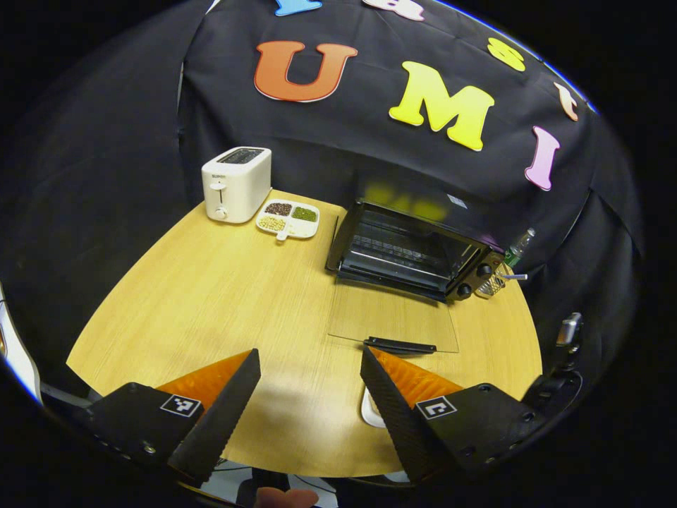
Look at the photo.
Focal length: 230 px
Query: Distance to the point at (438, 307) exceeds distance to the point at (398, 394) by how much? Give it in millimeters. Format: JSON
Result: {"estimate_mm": 370}
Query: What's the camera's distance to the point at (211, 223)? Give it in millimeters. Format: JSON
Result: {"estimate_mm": 476}
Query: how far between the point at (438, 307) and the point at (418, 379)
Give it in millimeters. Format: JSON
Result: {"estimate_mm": 403}
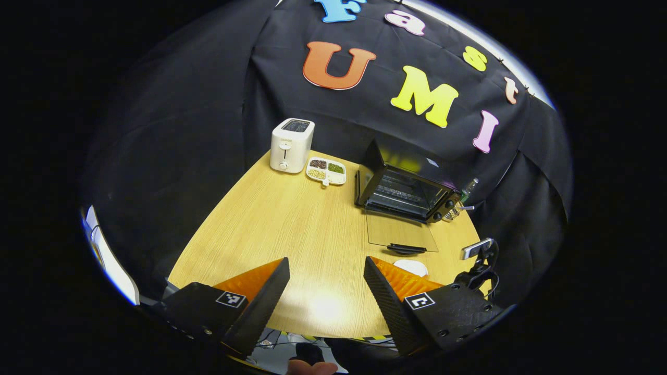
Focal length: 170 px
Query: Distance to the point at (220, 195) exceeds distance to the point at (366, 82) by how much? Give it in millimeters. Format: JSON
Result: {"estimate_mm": 153}
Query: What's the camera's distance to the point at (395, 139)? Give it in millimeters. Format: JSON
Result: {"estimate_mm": 762}
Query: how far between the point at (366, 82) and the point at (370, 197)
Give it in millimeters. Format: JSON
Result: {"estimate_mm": 583}
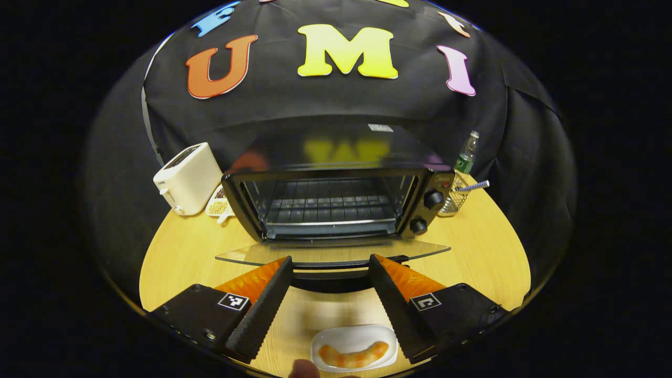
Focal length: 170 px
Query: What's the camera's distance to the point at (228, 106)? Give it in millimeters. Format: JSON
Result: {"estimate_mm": 424}
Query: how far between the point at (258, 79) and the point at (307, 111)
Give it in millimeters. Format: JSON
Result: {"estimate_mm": 229}
